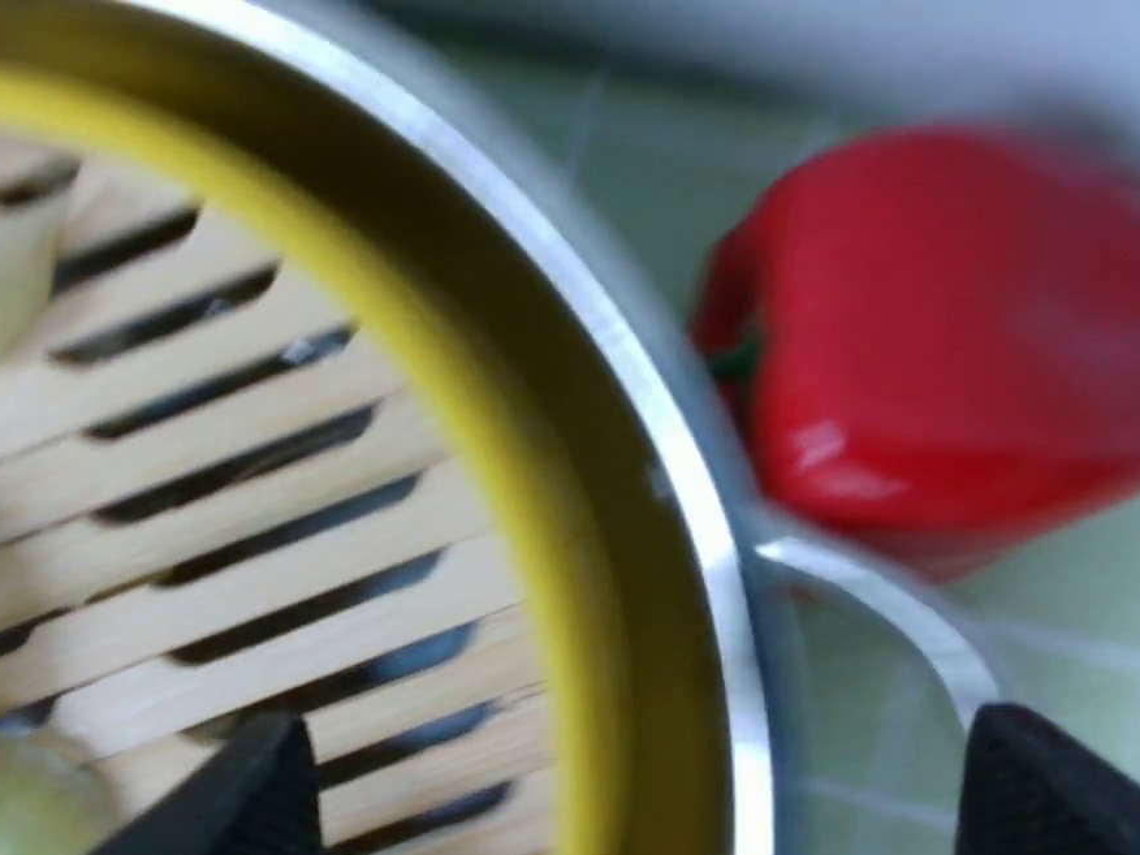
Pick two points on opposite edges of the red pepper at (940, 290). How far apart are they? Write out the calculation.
Actual size ~ 6.2 cm
Opposite edges: (868, 138), (1052, 526)
Size in pixels = sqrt((1052 - 868)**2 + (526 - 138)**2) = 429 px
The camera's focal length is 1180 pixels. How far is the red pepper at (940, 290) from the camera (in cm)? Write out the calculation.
Depth = focal length * actual size / size in pixels = 1180 * 6.2 / 429 = 17.1 cm
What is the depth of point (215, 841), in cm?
9.2
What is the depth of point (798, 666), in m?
0.220
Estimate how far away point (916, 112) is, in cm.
22.3
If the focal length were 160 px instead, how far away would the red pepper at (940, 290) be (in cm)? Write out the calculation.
Depth = focal length * actual size / size in pixels = 160 * 6.2 / 429 = 2.3 cm
